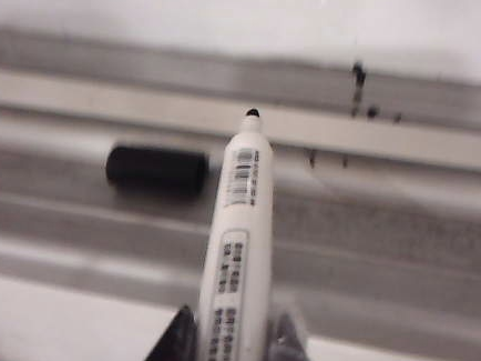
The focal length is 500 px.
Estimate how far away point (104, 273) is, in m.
0.149
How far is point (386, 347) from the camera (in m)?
0.134
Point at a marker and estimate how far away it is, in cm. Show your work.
Location: (235, 294)
Endpoints: (206, 252), (270, 258)
Size in pixels = √((270 − 206)² + (258 − 252)²) = 64 px
Real size ≈ 1.4 cm
Distance = focal length × real size ÷ size in pixels = 500 × 1.4 ÷ 64 = 10.9 cm
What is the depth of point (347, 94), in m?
0.177
